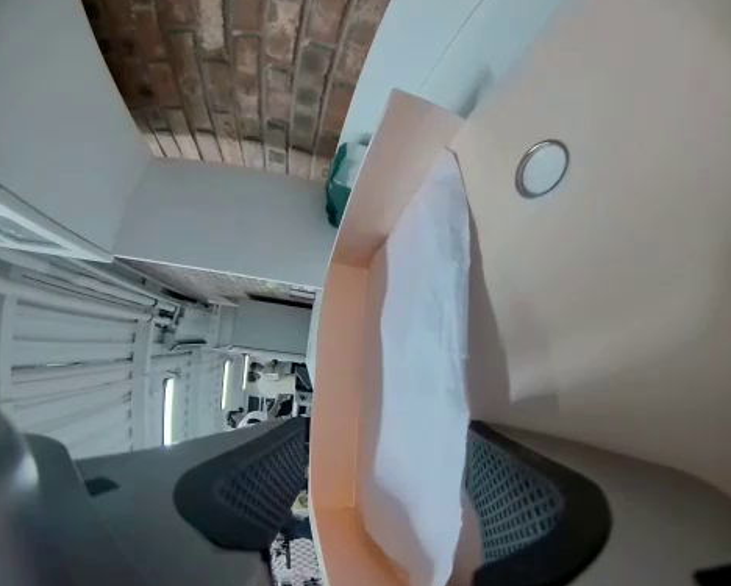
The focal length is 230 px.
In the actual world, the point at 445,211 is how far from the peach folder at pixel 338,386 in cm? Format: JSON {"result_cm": 18.3}
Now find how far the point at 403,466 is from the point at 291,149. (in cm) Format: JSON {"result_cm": 61.6}
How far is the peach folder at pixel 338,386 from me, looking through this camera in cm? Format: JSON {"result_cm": 22.2}
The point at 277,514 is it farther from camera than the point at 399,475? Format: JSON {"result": false}
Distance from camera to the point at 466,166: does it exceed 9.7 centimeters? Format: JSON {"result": true}
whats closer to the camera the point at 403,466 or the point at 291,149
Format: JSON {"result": "point at 403,466"}
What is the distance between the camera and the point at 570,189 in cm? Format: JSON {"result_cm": 6.8}
